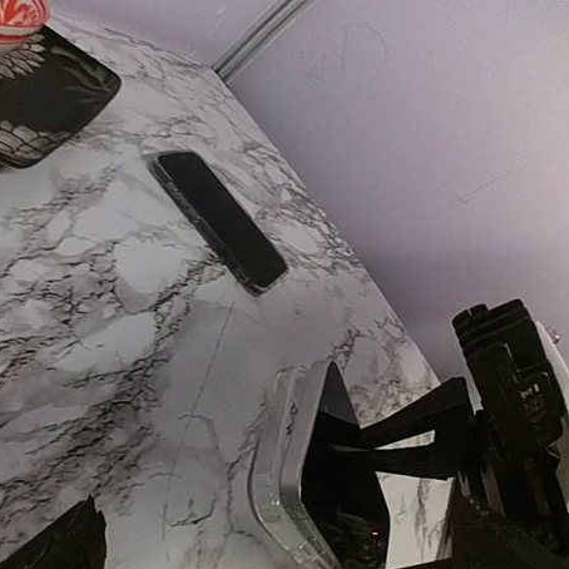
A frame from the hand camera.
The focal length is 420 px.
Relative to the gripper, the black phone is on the left.
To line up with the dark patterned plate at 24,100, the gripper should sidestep left.
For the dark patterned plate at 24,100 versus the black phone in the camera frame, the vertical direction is up.
